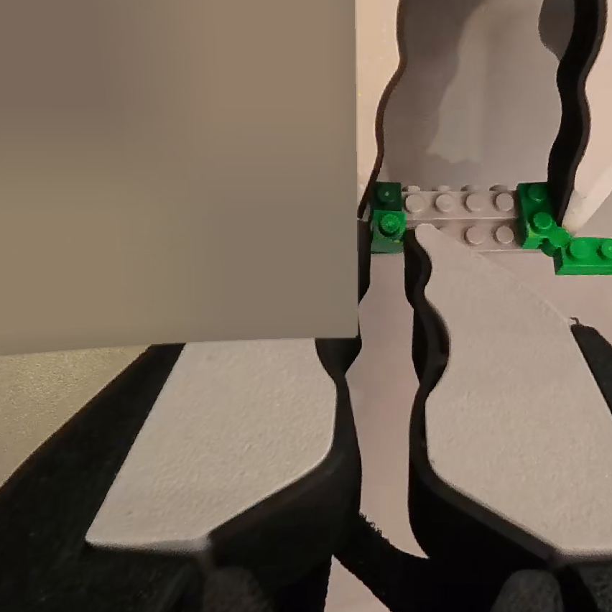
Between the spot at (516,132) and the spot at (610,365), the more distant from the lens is the spot at (516,132).
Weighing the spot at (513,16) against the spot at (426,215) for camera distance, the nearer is the spot at (426,215).
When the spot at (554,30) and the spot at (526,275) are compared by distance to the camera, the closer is the spot at (554,30).
